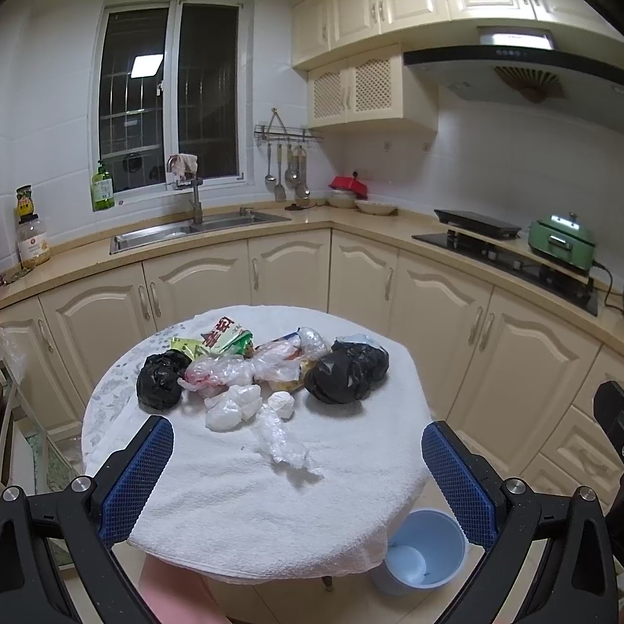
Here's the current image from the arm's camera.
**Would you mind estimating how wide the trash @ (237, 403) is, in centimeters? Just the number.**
5.1

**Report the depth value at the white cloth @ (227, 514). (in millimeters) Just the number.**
278

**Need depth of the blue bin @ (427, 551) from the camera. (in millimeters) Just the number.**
706

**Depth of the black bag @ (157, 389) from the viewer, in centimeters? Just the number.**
42.0

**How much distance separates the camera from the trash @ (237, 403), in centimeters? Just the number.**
42.4

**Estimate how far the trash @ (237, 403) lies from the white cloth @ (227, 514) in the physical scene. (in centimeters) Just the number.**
17.4

